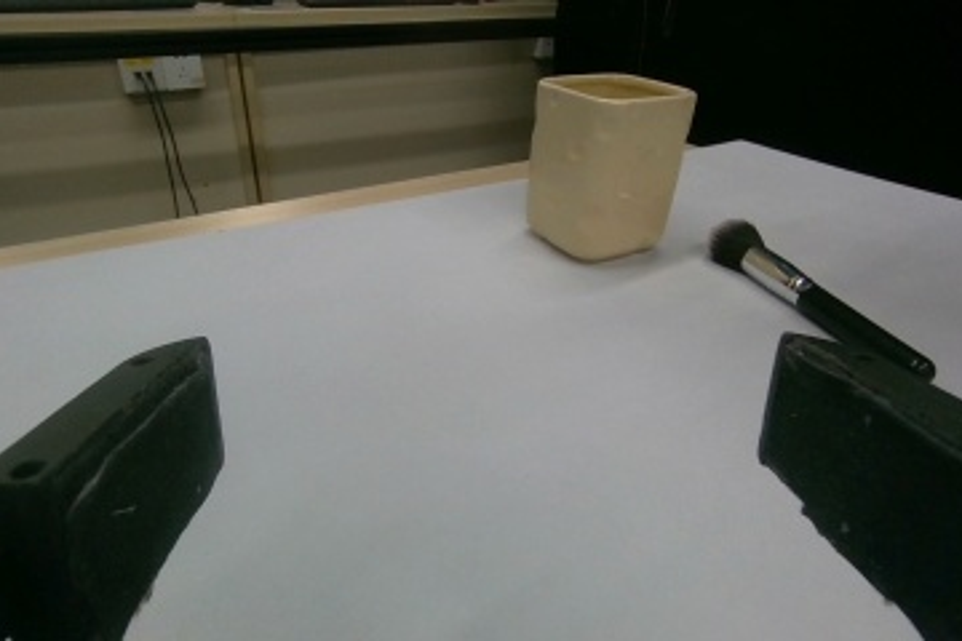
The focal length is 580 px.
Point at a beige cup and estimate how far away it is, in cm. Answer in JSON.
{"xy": [610, 116], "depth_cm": 34.0}
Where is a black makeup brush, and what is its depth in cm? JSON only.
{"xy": [738, 249], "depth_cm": 38.4}
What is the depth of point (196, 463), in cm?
8.2
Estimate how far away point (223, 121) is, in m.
1.412
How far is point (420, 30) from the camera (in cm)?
117.2
